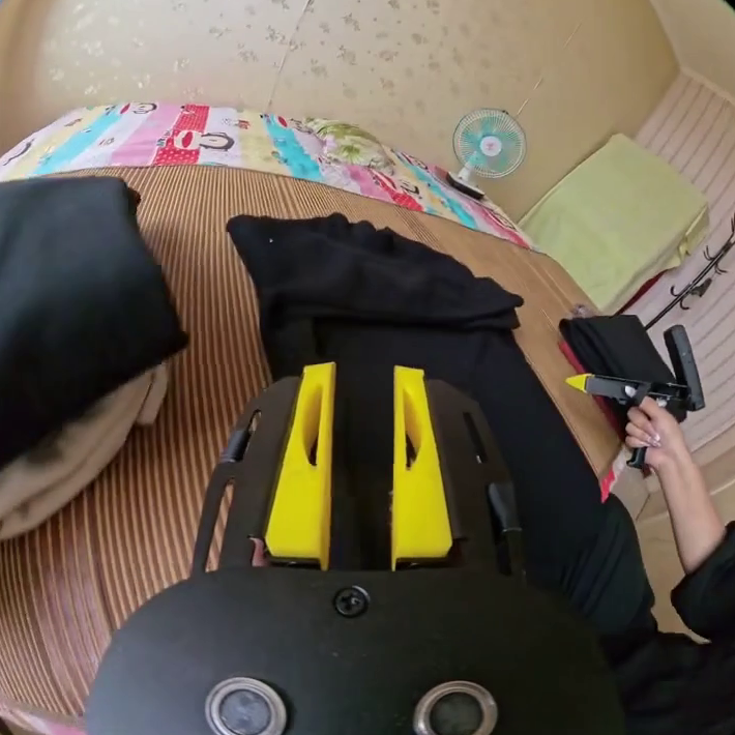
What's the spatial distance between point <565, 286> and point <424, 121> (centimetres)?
110.1 centimetres.
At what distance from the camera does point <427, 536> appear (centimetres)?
6.4 centimetres.
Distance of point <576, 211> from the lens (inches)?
67.5 inches.
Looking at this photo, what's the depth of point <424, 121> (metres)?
1.209 metres.
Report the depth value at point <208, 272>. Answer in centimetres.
33.7 centimetres.
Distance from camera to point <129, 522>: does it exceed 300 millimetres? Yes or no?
No.
